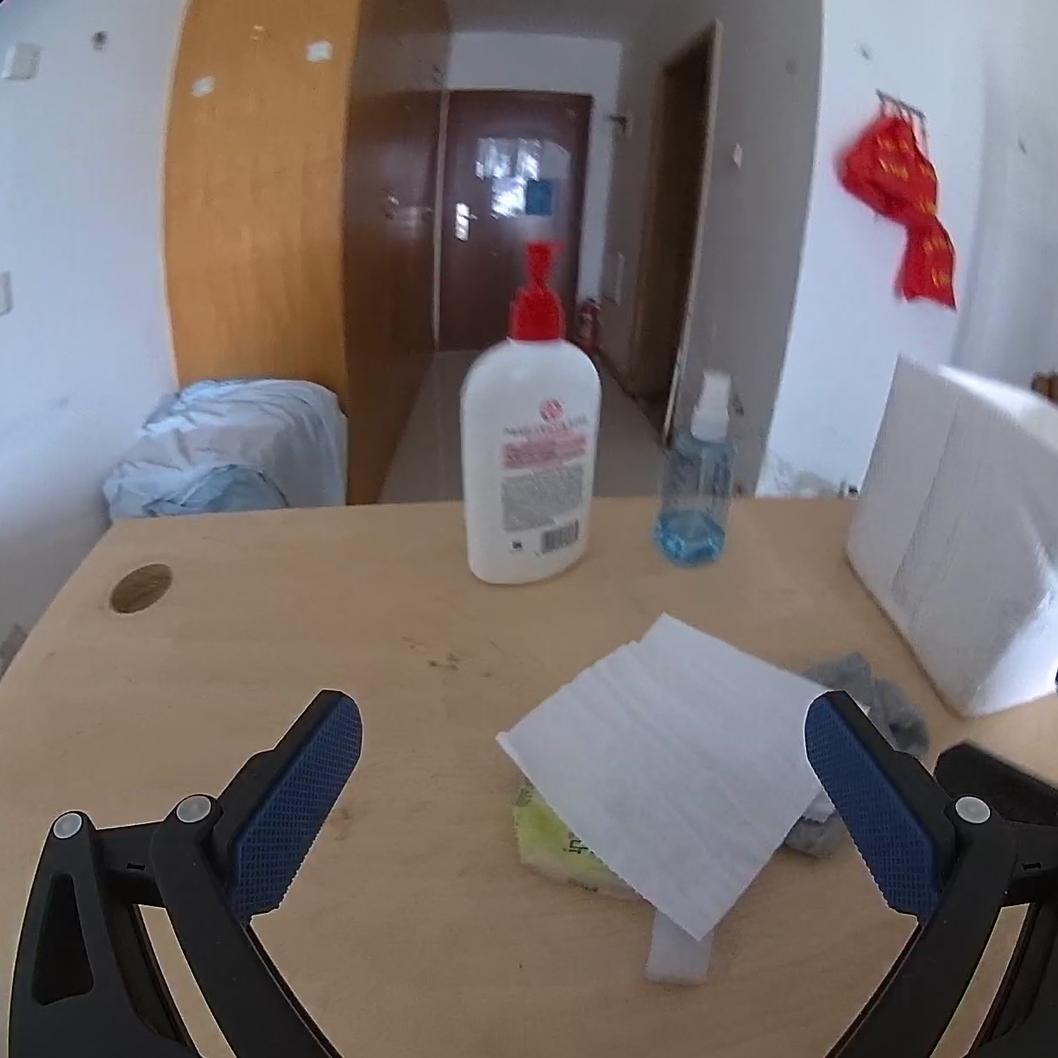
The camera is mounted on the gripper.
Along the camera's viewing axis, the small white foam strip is 0.146 m out.
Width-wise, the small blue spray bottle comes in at 0.043 m.
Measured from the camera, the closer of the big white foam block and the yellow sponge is the yellow sponge.
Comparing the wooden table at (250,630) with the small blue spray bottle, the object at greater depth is the small blue spray bottle.
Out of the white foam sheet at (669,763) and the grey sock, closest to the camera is the white foam sheet.
